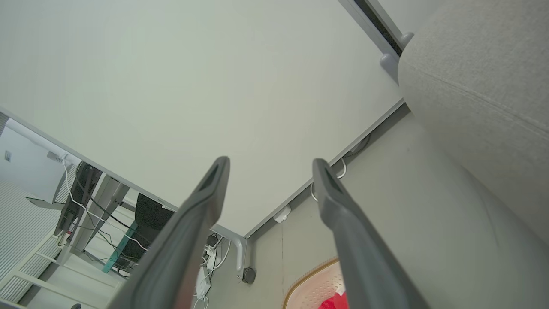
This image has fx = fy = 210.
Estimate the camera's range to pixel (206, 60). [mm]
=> Roughly 635 millimetres.
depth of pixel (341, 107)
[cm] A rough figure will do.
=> Estimated at 72 centimetres.
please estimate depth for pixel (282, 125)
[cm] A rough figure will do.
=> About 75 centimetres from the camera.
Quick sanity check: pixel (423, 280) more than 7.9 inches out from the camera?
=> Yep.
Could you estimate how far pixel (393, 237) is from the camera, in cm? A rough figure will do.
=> 55 centimetres or so.
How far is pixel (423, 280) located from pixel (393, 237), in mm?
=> Estimated: 121 millimetres.
